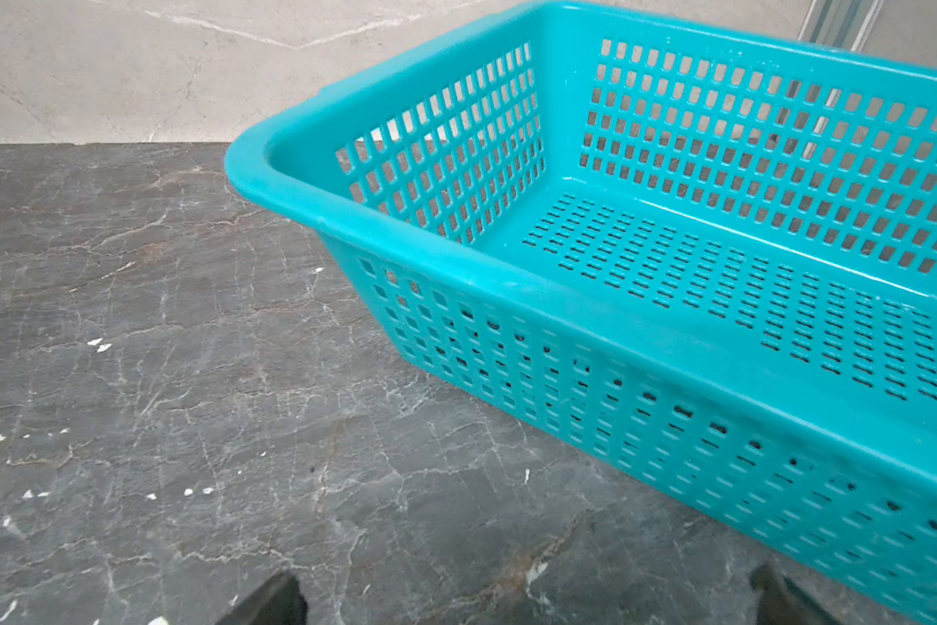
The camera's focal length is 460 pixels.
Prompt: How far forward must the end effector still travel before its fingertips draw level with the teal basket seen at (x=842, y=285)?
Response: about 206 millimeters

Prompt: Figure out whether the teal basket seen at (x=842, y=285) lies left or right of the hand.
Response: right

